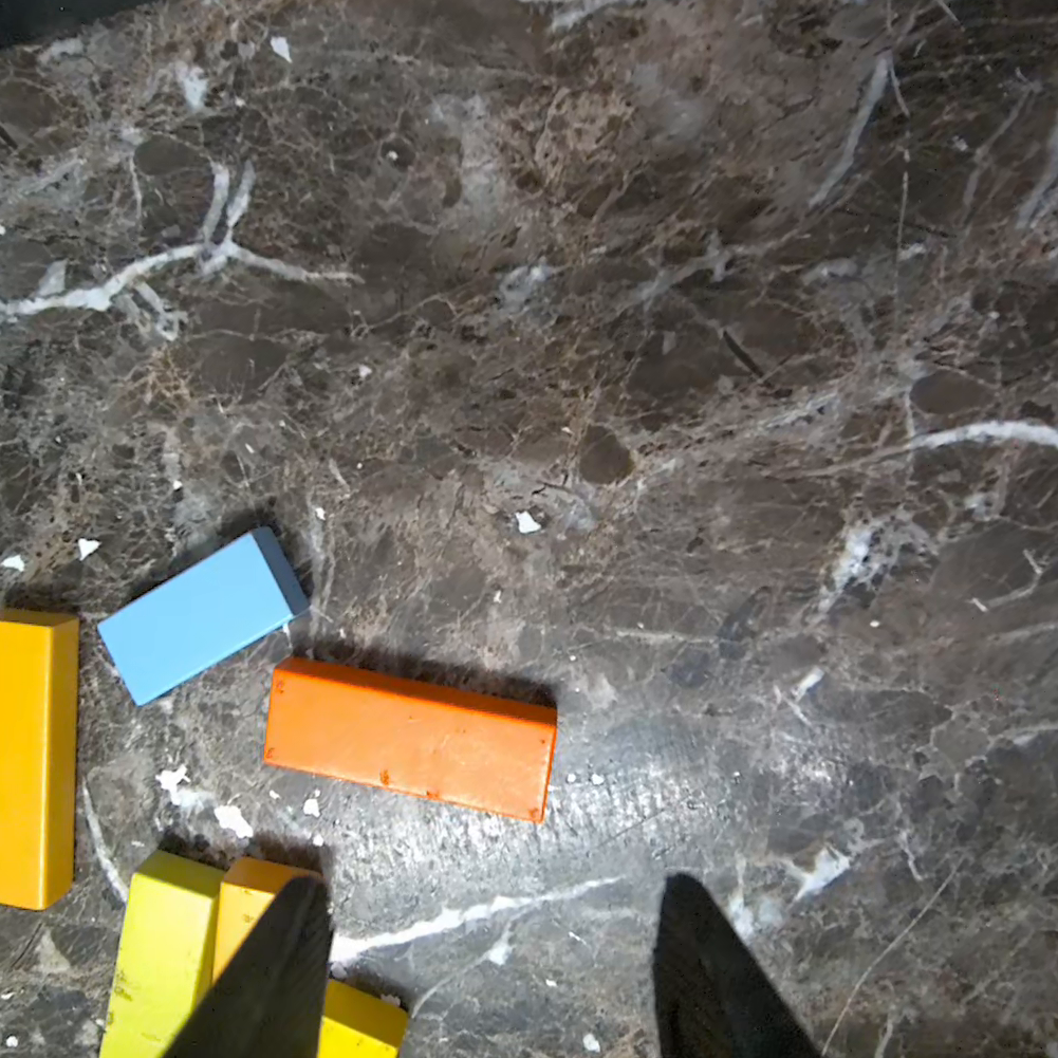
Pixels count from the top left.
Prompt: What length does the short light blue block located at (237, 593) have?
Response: 2.5 in

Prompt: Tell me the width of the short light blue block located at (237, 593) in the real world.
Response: 1.1 in

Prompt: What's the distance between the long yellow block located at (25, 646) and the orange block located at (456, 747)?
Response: 5.7 in

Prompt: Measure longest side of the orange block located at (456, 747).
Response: 3.5 in

